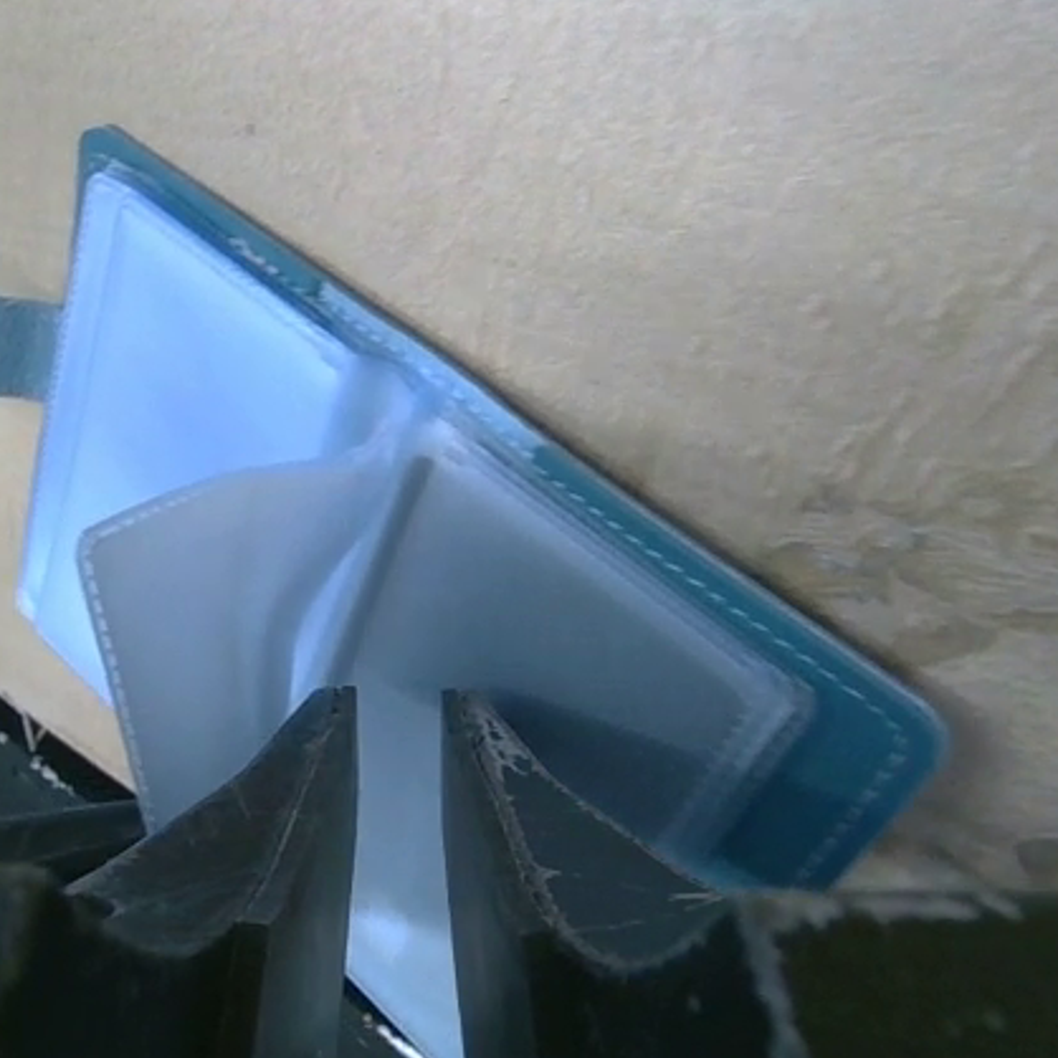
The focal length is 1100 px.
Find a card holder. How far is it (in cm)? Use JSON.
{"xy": [317, 525], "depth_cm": 15.3}
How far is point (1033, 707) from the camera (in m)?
0.116
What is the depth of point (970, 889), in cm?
13.0
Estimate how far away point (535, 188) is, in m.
0.132
